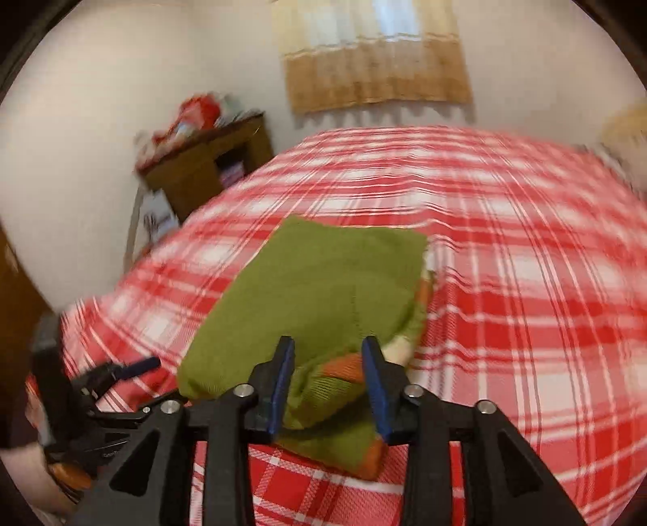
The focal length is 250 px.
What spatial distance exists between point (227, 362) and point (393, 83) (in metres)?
2.073

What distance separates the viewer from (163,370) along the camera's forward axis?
23.2cm

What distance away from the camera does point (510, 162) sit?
0.521 meters

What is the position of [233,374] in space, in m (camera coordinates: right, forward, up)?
(-0.075, 0.180, -0.077)

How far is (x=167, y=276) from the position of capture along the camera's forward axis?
0.383 m

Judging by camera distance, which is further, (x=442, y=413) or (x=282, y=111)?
(x=282, y=111)

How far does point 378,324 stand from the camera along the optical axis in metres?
0.200

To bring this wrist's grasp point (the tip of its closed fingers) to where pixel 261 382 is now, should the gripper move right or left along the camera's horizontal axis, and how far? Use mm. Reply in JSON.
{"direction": "left", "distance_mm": 26}

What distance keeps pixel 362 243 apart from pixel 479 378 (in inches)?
7.47

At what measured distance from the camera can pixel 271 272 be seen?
10.95 inches

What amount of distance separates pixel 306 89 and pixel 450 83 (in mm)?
1179

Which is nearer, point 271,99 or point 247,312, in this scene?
point 247,312

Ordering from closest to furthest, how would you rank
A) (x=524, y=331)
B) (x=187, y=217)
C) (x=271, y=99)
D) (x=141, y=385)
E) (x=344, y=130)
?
(x=524, y=331), (x=141, y=385), (x=344, y=130), (x=187, y=217), (x=271, y=99)

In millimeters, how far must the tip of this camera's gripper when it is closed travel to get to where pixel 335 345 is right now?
65

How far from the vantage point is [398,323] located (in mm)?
200

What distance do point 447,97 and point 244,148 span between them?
1748mm

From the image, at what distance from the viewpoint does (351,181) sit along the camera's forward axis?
1.748 ft

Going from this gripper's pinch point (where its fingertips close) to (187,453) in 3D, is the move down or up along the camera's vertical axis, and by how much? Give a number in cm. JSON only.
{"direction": "down", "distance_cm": 2.1}

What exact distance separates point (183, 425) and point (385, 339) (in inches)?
6.25

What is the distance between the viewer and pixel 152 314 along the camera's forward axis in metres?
0.311

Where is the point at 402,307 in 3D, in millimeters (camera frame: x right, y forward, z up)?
(67, 211, -25)

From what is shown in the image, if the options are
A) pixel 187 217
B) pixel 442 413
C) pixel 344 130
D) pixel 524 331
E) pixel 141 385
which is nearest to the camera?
pixel 442 413

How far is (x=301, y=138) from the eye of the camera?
2079mm

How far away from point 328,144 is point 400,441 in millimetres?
1035

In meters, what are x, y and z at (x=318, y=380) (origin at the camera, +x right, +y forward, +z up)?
(-0.005, 0.145, -0.063)

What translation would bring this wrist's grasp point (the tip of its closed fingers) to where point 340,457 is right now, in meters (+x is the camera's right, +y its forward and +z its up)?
(0.009, 0.014, -0.090)
